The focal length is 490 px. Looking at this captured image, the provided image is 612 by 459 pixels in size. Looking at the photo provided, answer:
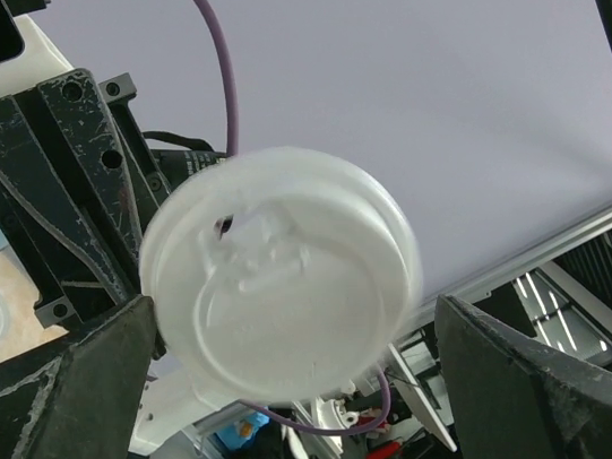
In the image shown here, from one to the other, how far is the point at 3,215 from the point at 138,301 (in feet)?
0.349

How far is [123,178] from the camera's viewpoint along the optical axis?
191mm

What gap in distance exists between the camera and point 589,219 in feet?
2.984

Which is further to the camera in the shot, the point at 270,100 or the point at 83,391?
the point at 270,100

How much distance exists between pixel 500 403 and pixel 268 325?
0.072 metres

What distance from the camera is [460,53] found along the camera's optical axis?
769 mm

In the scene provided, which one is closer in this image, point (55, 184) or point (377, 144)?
point (55, 184)

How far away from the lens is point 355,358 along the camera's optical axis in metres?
0.158

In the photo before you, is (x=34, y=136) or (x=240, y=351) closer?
(x=240, y=351)

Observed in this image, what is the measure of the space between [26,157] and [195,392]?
1.270 feet

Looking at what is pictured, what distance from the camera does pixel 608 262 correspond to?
3960 mm

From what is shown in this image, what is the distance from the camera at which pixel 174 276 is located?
0.464 feet

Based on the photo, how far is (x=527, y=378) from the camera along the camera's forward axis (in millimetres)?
89

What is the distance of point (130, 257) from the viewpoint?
176 millimetres

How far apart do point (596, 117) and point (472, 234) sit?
0.281m

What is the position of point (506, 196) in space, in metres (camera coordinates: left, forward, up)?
(-0.355, 0.878, 0.059)

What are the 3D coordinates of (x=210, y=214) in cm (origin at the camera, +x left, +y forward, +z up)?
(2.6, 13.5, 0.4)

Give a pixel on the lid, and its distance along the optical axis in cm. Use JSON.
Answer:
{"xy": [281, 288], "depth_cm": 14.6}
